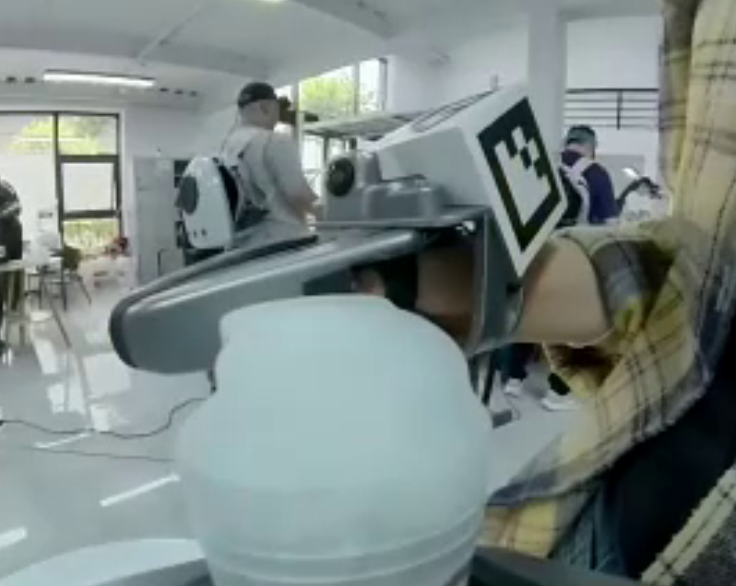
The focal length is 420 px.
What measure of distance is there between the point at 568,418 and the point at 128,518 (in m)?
2.284

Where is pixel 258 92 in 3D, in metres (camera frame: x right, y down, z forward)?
(-0.513, -0.979, 1.919)

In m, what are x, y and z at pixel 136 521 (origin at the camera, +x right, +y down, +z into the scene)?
(-0.862, 0.836, 1.280)

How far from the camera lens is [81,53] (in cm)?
333.9

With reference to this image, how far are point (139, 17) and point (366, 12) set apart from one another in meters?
2.039

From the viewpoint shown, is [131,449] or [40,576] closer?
[40,576]

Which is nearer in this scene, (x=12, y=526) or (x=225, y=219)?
(x=12, y=526)

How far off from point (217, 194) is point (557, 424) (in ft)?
6.983

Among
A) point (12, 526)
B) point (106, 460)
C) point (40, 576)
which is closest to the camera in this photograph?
point (40, 576)

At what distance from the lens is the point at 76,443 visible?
1.668m

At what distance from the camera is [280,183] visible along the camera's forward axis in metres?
1.868

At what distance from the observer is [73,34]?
10.556 feet

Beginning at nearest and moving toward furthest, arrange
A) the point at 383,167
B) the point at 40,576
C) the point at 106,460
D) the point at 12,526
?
the point at 383,167 → the point at 40,576 → the point at 12,526 → the point at 106,460

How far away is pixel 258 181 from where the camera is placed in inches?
73.53

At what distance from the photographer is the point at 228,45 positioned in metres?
4.132

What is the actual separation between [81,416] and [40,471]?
53.7 centimetres

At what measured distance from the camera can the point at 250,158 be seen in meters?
1.841

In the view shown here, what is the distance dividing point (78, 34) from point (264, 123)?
310.4cm

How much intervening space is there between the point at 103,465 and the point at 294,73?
181.88 inches

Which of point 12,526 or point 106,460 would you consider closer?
point 12,526

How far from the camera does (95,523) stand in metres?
1.210

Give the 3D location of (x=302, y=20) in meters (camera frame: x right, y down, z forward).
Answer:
(-0.581, -2.598, 3.655)

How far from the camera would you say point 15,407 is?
1.899 m
